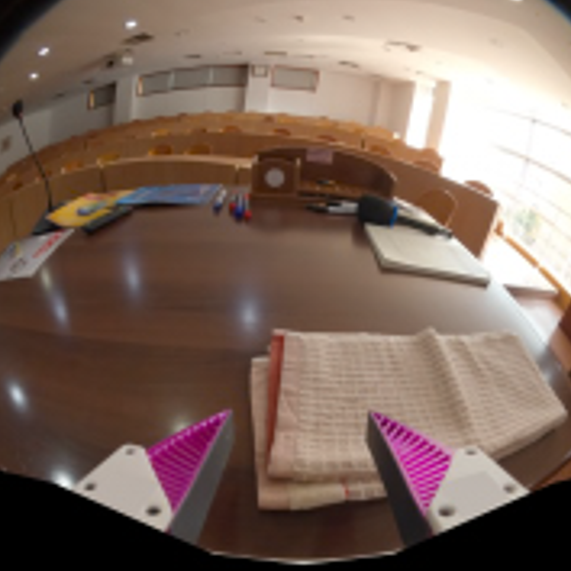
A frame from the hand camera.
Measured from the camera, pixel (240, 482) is 0.18m away.
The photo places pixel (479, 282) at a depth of 0.47m.
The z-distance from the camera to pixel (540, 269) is 2.88m.
